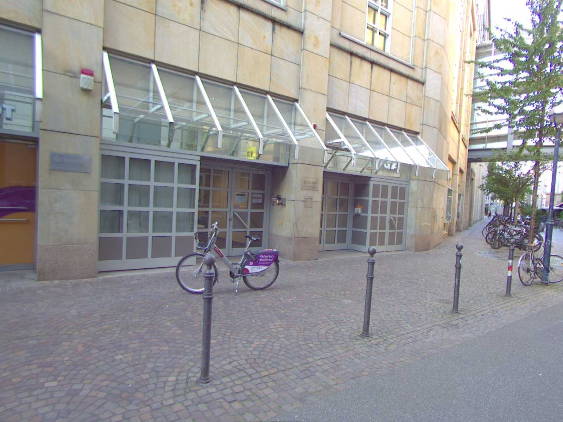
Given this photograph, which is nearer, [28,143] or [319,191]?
[28,143]

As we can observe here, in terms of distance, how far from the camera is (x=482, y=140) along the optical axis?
2370cm

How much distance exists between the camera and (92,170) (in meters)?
5.96

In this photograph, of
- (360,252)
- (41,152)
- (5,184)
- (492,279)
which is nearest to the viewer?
(41,152)

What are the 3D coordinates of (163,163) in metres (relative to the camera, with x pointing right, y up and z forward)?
(-2.43, 0.94, 7.12)

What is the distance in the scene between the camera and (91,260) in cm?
606

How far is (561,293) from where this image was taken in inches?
274

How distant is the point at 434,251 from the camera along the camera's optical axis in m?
11.5

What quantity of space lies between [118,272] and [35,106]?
9.80ft

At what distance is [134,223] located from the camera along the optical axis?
684 centimetres

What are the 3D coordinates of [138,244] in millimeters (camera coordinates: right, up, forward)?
(-2805, -643, 6784)

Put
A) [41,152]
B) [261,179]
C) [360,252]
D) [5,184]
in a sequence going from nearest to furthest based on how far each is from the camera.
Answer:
[41,152] → [5,184] → [261,179] → [360,252]

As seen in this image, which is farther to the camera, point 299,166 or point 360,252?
point 360,252

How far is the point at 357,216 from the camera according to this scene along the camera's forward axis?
1117 centimetres

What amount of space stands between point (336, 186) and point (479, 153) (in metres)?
17.8

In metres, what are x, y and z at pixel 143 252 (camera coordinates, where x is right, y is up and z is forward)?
(-2.73, -0.79, 6.85)

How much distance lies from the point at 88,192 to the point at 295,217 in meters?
4.60

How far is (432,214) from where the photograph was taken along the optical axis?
42.6 feet

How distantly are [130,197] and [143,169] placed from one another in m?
0.61

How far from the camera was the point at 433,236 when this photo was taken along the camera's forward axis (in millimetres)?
13621

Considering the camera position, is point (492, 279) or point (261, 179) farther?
point (261, 179)

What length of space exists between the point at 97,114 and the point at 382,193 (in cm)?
831

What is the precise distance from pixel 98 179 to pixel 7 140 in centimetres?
160
